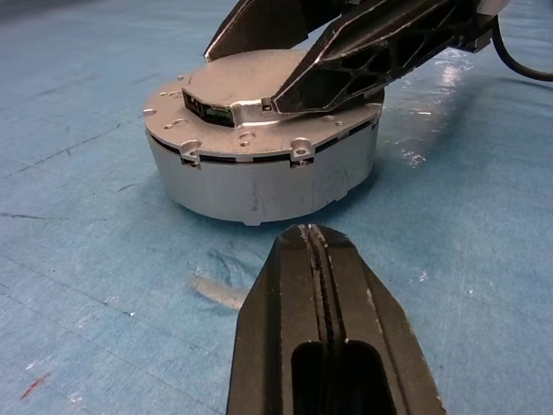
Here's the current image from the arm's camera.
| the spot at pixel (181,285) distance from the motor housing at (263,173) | 1.8 in. |
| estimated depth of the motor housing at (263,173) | 4.6 in. |
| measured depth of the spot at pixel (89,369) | 3.8 in. |
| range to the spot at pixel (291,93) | 4.5 in. |
